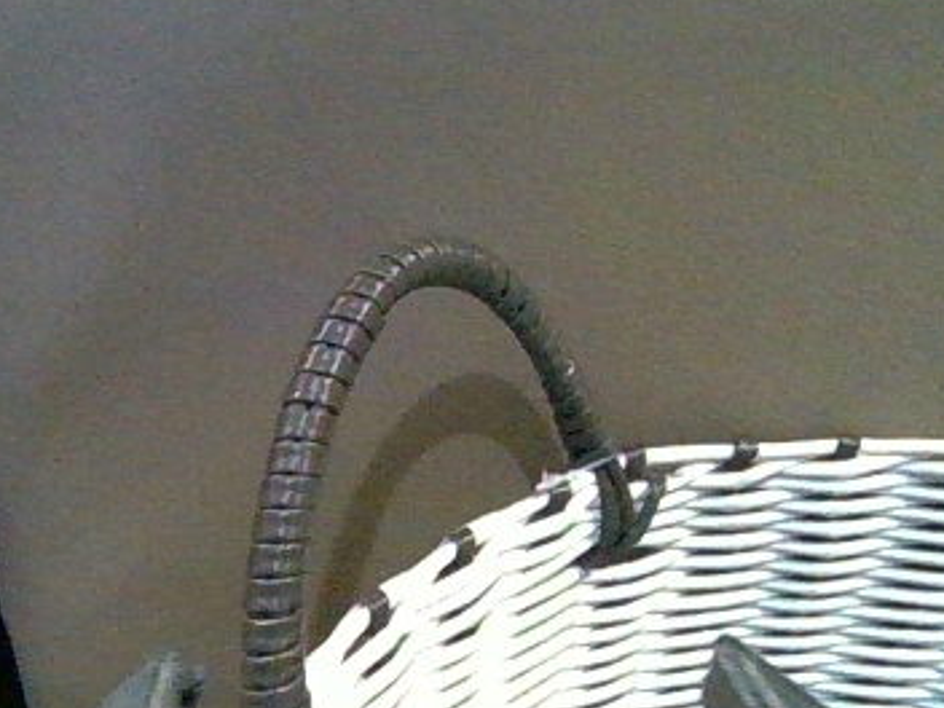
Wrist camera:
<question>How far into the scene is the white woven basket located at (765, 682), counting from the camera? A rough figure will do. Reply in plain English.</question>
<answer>Estimated at 90 millimetres.</answer>
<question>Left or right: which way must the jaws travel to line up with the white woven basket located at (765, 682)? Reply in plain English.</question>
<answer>Right, I think.</answer>
